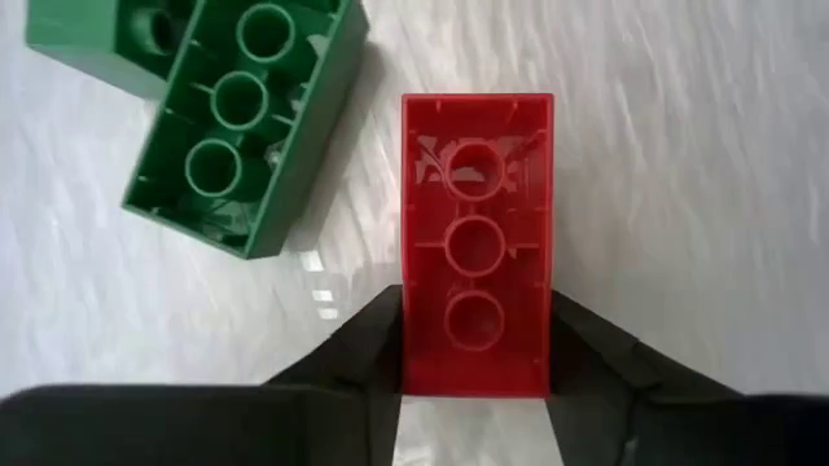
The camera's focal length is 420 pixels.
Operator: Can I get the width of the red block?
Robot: Approximately 31 mm.
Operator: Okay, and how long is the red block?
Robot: Maybe 62 mm.
